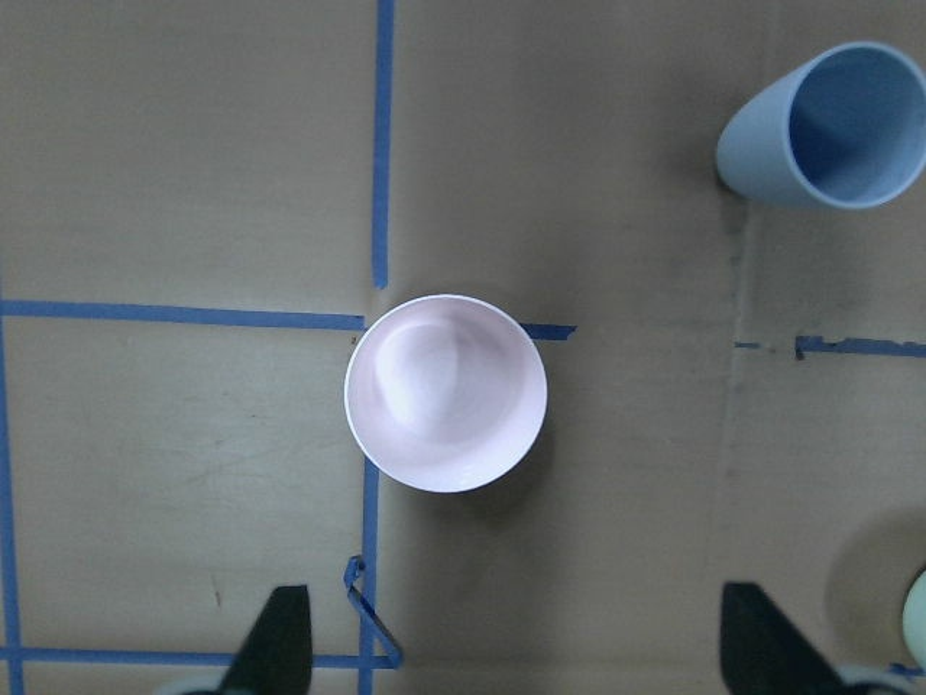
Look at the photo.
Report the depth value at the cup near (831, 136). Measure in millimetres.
389 mm
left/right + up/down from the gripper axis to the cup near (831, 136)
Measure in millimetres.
200 mm to the right; 157 mm up
